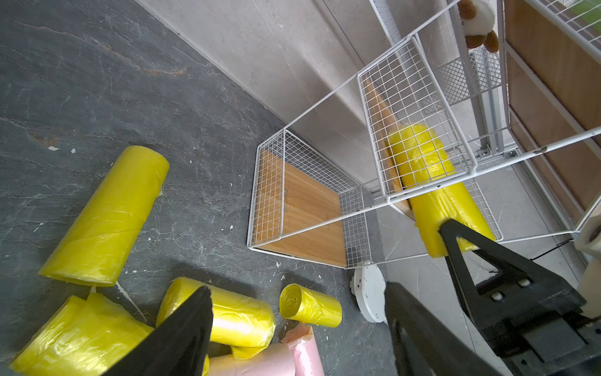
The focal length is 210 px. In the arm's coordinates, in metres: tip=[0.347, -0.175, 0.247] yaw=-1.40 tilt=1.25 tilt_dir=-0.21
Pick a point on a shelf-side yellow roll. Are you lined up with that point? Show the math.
Shelf-side yellow roll: at (243, 329)
Where the gripper would land if lowered straight down: (137, 320)
Error right in the image ≈ 0.101 m
Error up in the image ≈ -0.007 m
Image right, in the arm's axes = (cos(yaw), sin(yaw)) = (cos(-1.40), sin(-1.40)) = (0.170, -0.985)
Image up, in the arm's axes = (-sin(yaw), cos(yaw)) = (0.985, 0.170)
Move = error right × image right + error up × image up = 0.101 × (0.170, -0.985) + (-0.007) × (0.985, 0.170) = (0.010, -0.101) m
Target = tip + move = (0.347, -0.175) + (0.010, -0.101) = (0.357, -0.276) m
Length of the move = √(0.010² + (-0.101)²) = 0.101 m
Lined up (within 0.02 m)? 0.101 ≥ 0.02, so no
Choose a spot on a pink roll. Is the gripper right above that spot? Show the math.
Pink roll: at (299, 338)
Where the gripper would land if lowered straight down: (137, 320)
Error right in the image ≈ 0.215 m
Error up in the image ≈ -0.016 m
Image right, in the arm's axes = (cos(yaw), sin(yaw)) = (cos(-1.40), sin(-1.40)) = (0.170, -0.985)
Image up, in the arm's axes = (-sin(yaw), cos(yaw)) = (0.985, 0.170)
Move = error right × image right + error up × image up = 0.215 × (0.170, -0.985) + (-0.016) × (0.985, 0.170) = (0.021, -0.214) m
Target = tip + move = (0.347, -0.175) + (0.021, -0.214) = (0.368, -0.389) m
Length of the move = √(0.021² + (-0.214)²) = 0.215 m
Lined up (within 0.02 m)? 0.215 ≥ 0.02, so no
